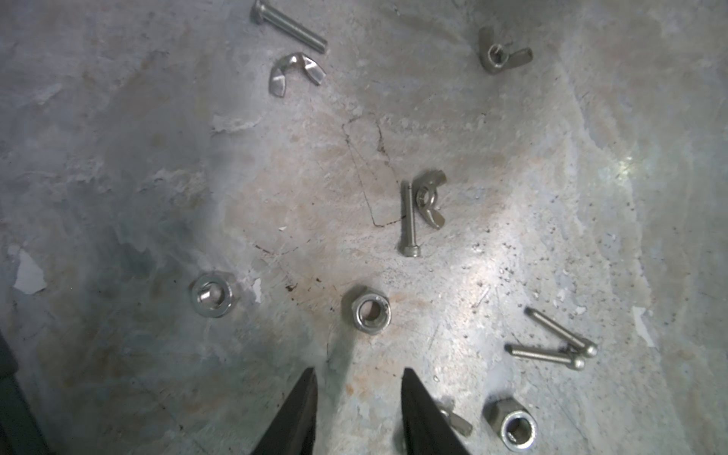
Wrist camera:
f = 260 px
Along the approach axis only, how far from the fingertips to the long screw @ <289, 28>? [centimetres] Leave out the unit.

9

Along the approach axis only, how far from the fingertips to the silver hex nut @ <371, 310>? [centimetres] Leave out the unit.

4

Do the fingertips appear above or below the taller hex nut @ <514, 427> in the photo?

Above

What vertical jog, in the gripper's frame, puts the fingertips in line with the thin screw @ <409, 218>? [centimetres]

3 up

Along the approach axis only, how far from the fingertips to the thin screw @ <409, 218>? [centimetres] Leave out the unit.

6

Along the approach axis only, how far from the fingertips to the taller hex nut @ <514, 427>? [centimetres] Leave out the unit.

1

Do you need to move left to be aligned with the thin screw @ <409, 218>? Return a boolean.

False

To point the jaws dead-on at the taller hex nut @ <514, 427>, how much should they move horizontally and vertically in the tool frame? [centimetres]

8 to the right, 6 down

